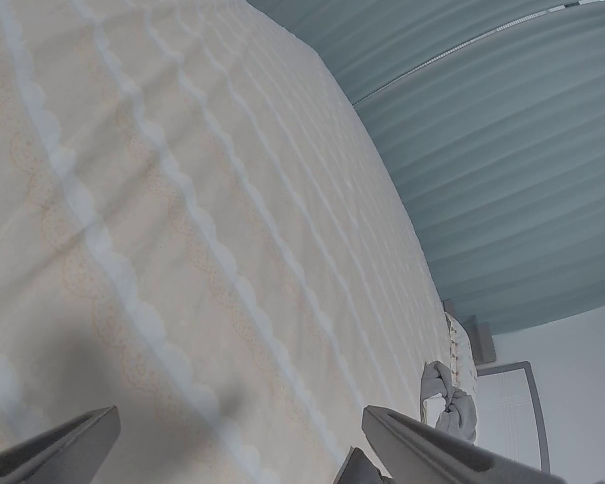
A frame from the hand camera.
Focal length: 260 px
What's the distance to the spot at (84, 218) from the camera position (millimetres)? 104 mm.
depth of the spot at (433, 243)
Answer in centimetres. 153.5 cm.
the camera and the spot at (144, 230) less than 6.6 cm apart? Nope.
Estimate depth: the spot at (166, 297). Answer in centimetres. 13.0 cm.
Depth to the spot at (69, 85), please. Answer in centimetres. 11.8 cm.
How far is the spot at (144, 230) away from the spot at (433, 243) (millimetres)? 1653 mm.
